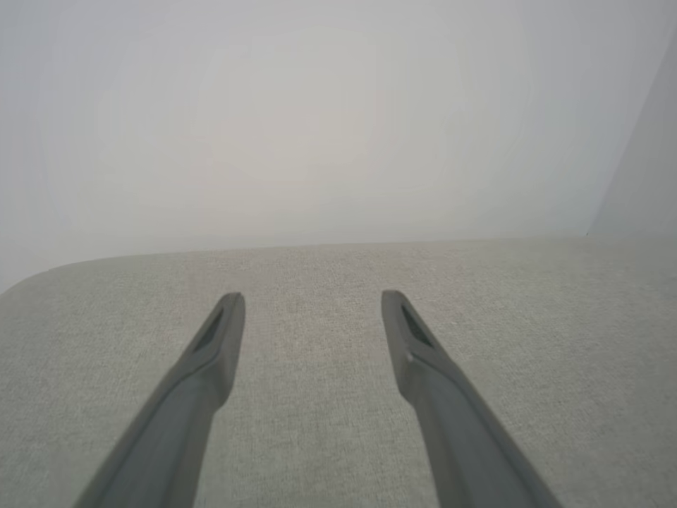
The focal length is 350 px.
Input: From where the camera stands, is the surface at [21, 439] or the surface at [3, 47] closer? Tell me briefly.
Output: That would be the surface at [21, 439].
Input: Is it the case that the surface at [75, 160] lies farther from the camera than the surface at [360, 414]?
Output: Yes.
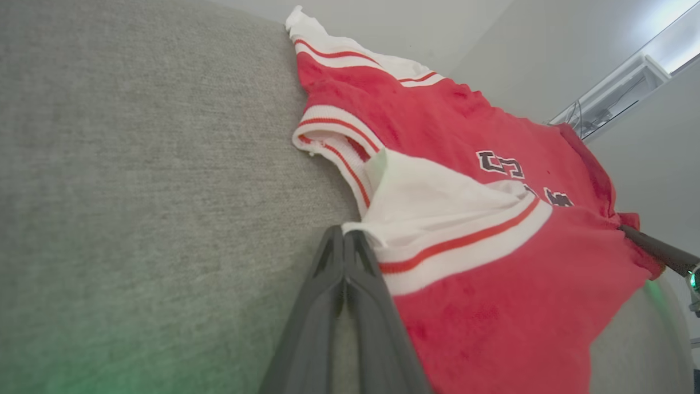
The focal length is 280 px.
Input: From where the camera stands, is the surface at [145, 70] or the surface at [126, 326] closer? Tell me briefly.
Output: That would be the surface at [126, 326].
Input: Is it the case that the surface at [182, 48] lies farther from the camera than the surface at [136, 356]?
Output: Yes.
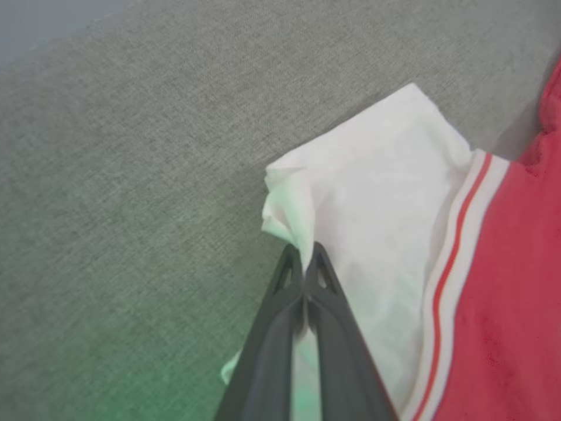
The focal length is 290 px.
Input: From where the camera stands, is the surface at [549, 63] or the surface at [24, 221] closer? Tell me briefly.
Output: That would be the surface at [24, 221].
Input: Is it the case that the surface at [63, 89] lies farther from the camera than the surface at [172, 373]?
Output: Yes.
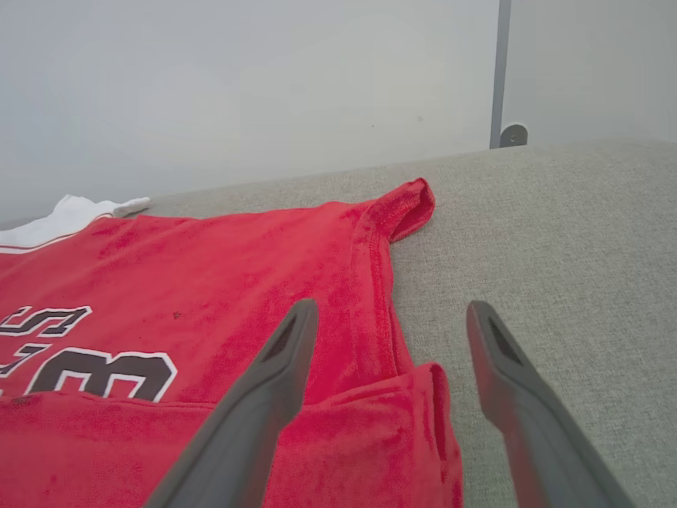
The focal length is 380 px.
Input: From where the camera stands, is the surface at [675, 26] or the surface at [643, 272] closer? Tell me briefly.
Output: That would be the surface at [643, 272].
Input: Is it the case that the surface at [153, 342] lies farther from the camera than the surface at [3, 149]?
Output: No.
